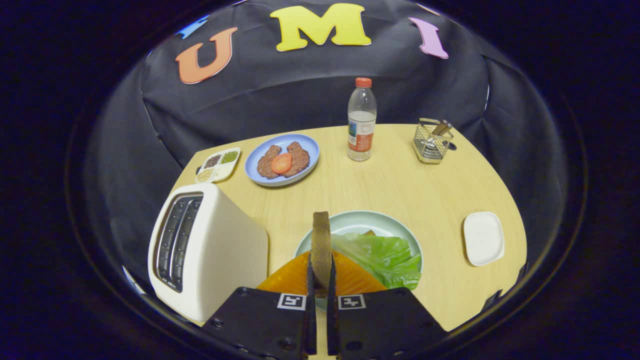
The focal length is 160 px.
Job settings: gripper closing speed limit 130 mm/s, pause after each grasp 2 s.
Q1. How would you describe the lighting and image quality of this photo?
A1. The table is evenly lit and fairly clear, with wide-angle lens distortion and dark edges around the view.

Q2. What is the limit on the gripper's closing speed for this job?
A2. 130 mm/s

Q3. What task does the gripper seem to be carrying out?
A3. It seems to be preparing food, holding a flat brown piece that looks like bread over a plate of lettuce.

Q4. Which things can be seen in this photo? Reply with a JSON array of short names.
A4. ["toaster", "plate with lettuce", "plate with brown patties and a red slice", "bottle with red cap", "small wire basket", "small white dish", "divided tray", "colourful letters", "table", "black cloth", "gripper"]

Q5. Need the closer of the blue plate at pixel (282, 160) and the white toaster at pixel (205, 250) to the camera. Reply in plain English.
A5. Closer: the white toaster

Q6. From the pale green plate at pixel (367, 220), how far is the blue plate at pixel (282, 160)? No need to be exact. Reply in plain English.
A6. The distance is about 257 mm.

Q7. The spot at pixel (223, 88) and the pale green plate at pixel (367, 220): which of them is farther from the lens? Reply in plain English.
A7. I'd go with the spot at pixel (223, 88).

